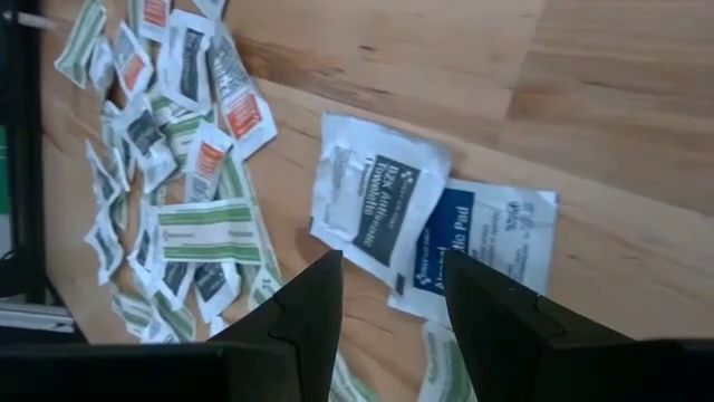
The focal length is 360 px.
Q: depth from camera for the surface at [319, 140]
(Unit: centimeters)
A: 15.1 centimeters
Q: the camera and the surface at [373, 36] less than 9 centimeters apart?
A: no
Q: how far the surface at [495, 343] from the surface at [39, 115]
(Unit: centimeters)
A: 53.4 centimeters
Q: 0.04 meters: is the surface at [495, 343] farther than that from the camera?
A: yes
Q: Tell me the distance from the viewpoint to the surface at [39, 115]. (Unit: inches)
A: 16.1 inches
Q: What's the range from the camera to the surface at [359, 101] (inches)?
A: 5.4 inches
